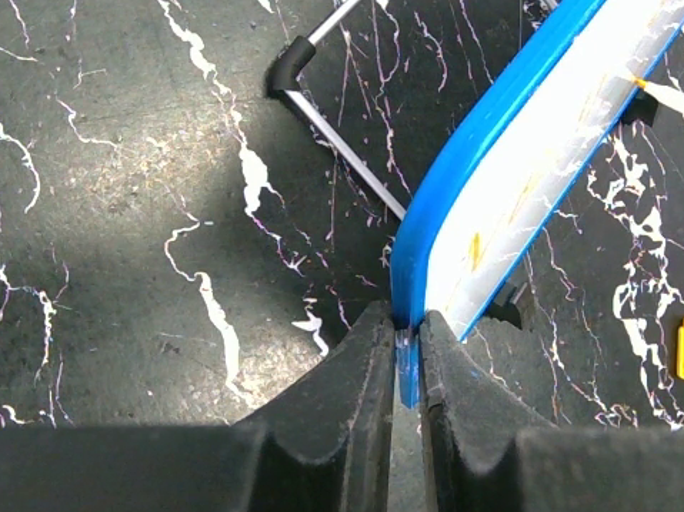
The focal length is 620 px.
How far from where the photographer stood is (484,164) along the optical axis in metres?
0.102

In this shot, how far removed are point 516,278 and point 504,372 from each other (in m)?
0.051

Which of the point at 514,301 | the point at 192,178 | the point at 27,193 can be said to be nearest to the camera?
the point at 27,193

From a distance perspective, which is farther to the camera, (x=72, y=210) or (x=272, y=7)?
(x=272, y=7)

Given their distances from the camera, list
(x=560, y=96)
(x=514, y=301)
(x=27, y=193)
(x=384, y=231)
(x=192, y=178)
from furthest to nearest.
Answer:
(x=514, y=301)
(x=384, y=231)
(x=192, y=178)
(x=27, y=193)
(x=560, y=96)

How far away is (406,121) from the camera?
0.299 meters

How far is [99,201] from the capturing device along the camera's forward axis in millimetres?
251

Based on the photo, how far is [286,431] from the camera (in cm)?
7.7

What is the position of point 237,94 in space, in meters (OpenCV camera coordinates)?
(-0.044, -0.069, 0.270)

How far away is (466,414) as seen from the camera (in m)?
0.081

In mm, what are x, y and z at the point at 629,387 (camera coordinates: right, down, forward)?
(175, 80, 359)

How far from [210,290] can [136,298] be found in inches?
1.14

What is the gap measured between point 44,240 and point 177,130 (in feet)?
0.215

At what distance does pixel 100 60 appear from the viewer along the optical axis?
0.821 ft

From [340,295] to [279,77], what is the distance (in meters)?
0.101

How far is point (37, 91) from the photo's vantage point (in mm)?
243

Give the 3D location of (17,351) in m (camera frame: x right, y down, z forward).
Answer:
(-0.119, 0.035, 0.243)

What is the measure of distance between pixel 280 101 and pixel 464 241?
16.8 centimetres

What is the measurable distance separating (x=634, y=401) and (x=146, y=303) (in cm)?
28.6

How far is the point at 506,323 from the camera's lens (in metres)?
0.325

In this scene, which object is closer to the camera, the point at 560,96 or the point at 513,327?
the point at 560,96

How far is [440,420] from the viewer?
0.262 ft

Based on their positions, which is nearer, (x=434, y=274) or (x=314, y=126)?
(x=434, y=274)
